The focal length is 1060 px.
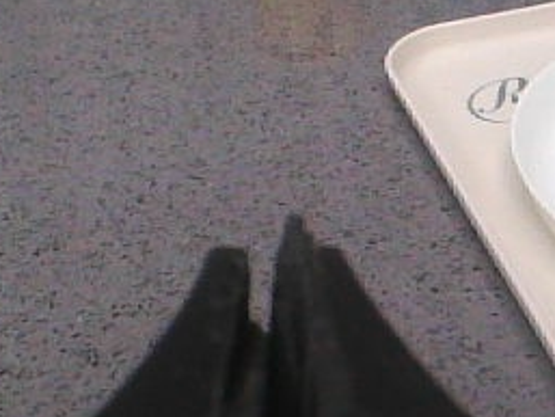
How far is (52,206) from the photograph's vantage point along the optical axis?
41.8 centimetres

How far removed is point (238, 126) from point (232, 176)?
3.7 cm

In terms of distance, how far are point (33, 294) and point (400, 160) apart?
149 millimetres

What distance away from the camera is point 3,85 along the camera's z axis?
0.504 m

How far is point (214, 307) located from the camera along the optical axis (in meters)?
0.107

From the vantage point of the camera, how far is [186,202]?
16.18 inches

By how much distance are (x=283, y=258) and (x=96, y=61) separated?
410 mm

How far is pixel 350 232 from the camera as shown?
38.7 cm

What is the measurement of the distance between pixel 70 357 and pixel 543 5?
273mm

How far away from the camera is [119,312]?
365mm

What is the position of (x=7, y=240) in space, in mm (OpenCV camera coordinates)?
(-101, 12, 403)

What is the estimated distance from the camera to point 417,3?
21.01 inches

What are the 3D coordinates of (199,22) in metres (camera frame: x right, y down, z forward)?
(-0.040, -0.096, 0.539)

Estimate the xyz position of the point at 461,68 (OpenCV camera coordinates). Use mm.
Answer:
(82, -63, 470)

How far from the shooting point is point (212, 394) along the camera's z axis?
88mm

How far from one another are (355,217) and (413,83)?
0.095 meters

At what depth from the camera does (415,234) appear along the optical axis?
38.2 cm
